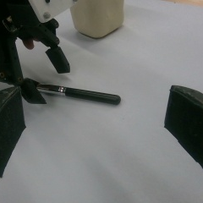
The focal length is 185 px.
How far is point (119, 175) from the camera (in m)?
0.169
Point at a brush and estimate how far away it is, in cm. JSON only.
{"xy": [89, 93], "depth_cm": 24.0}
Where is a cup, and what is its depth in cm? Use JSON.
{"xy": [97, 16], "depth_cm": 31.1}
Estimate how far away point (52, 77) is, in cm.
29.5
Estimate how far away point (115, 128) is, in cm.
20.6
